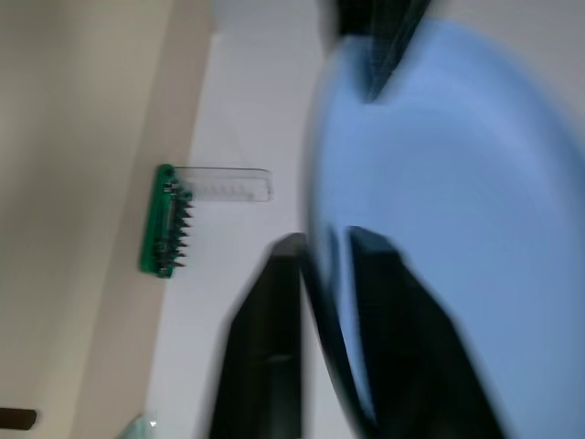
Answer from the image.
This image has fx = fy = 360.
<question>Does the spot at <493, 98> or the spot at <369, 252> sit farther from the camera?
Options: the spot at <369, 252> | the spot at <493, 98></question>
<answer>the spot at <493, 98></answer>
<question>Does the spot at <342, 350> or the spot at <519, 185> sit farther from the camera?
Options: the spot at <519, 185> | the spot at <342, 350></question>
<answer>the spot at <519, 185></answer>
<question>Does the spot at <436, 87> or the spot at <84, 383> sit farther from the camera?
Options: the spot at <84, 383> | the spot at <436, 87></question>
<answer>the spot at <84, 383></answer>
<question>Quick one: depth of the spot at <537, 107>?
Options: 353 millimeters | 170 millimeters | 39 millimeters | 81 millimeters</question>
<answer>170 millimeters</answer>
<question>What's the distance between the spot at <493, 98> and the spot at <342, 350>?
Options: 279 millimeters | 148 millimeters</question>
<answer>148 millimeters</answer>
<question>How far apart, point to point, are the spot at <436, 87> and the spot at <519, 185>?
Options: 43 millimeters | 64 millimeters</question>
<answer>64 millimeters</answer>
